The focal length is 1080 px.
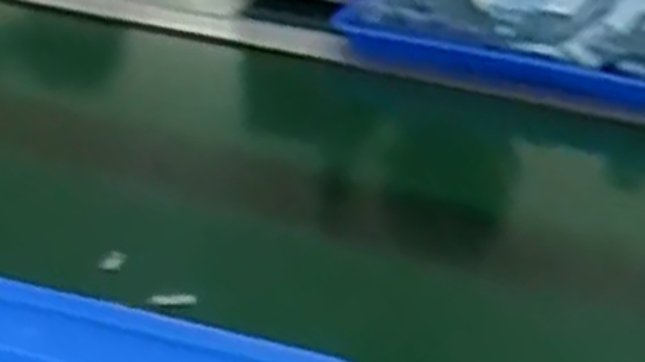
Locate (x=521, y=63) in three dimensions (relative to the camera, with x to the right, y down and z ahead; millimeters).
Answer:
(160, -95, 892)

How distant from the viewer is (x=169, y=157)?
109.9 centimetres

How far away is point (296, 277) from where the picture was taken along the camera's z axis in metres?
1.30

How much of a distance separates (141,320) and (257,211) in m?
0.61

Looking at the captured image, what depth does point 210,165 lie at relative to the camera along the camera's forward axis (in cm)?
110.6

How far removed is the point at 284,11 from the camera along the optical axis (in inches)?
42.17

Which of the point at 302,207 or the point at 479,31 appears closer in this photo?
the point at 479,31

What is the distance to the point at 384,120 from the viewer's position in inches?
45.55

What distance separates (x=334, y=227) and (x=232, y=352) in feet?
2.34

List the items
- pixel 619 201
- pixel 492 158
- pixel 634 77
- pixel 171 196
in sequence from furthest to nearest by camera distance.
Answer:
pixel 492 158 > pixel 171 196 > pixel 619 201 > pixel 634 77

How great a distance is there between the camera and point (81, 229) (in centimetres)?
117.2

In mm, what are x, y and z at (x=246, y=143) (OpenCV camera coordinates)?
(-76, -38, 1079)

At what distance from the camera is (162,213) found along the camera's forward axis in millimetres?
1153

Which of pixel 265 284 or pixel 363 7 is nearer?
pixel 363 7

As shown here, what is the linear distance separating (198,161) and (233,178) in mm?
46

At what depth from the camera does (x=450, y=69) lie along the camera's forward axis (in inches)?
37.60

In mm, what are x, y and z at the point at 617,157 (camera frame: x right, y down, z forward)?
(247, -20, 937)

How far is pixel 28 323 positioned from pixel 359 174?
66.2 cm

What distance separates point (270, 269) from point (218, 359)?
2.334 feet

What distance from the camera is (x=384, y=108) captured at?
1135 mm

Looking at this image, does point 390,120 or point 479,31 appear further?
point 390,120

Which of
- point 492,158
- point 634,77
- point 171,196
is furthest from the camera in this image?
point 492,158

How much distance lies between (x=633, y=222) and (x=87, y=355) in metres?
0.53
